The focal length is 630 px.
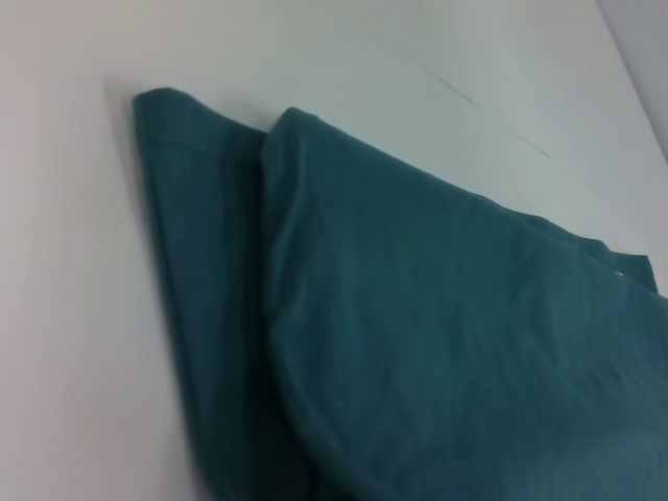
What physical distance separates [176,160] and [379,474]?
132 millimetres

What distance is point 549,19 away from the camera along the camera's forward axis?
798 mm

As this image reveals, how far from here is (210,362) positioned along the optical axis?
0.683ft

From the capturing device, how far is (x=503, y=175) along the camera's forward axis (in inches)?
18.41

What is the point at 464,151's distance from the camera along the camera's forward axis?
0.437 metres

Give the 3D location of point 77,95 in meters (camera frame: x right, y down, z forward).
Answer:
(-0.086, -0.055, 0.223)

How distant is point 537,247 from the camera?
397 mm

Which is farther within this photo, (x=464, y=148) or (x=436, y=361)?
(x=464, y=148)

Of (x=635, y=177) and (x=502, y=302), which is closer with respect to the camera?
(x=502, y=302)

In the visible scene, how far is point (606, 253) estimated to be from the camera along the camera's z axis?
1.771ft

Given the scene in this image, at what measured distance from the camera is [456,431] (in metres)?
0.254

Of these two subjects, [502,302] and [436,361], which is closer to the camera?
[436,361]

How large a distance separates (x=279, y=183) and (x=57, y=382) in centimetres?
11.5

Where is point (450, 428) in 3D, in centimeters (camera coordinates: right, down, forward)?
(4.9, 6.9, 25.3)

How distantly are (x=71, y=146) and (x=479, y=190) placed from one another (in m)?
0.283

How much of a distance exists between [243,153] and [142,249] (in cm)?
7.1

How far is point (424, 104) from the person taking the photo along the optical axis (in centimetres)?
42.2

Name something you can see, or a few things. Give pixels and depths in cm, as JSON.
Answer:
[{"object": "shirt", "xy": [418, 343], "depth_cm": 26.8}]
